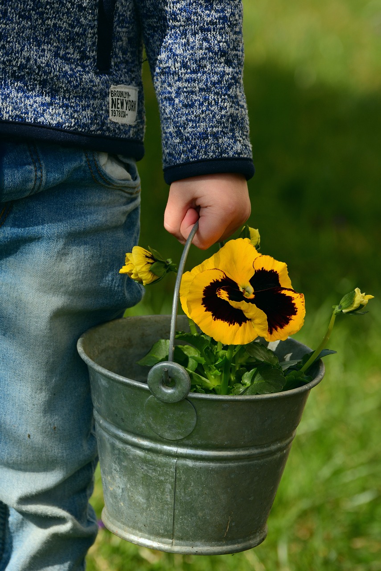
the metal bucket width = 18.6 cm
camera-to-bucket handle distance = 63.9 cm
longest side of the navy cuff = 6.2 cm
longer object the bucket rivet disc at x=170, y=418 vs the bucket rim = The bucket rim
